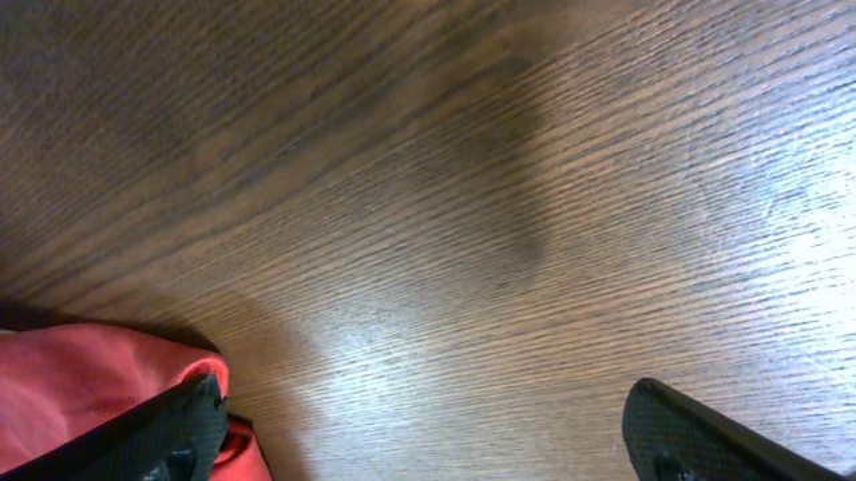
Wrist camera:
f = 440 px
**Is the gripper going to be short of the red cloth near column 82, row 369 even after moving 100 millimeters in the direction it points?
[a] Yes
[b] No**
[b] No

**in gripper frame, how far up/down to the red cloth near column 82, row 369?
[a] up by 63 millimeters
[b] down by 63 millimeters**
[b] down by 63 millimeters

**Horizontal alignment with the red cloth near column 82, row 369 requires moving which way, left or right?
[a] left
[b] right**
[a] left

